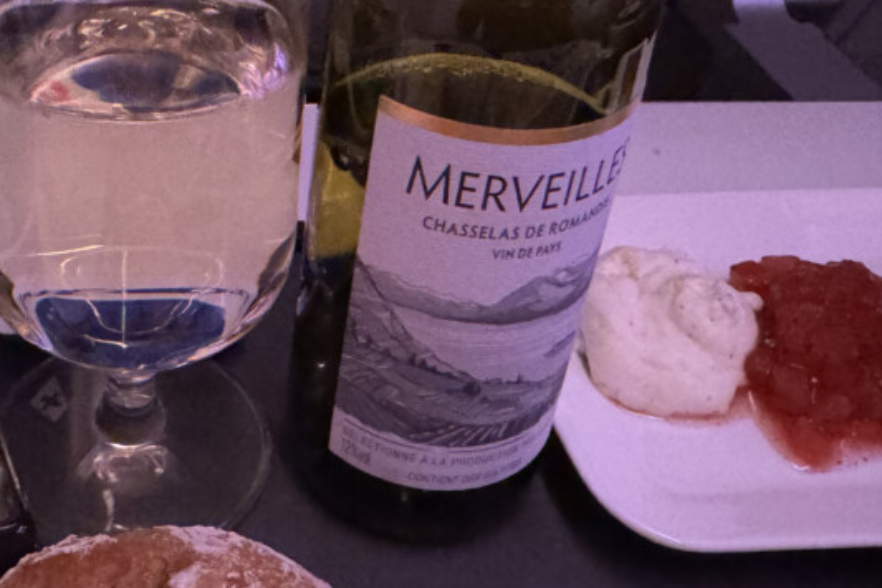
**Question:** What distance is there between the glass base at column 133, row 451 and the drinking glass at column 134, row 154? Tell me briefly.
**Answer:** ~0.08 meters

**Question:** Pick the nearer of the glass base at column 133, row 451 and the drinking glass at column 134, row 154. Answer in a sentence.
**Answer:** I'd say the drinking glass.

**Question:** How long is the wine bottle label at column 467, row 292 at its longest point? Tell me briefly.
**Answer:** Around 0.06 meters, longest side.

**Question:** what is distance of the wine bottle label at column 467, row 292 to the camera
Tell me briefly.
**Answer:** Looks like 0.25 meters.

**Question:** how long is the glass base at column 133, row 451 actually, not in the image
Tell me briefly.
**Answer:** Looks like 0.05 meters.

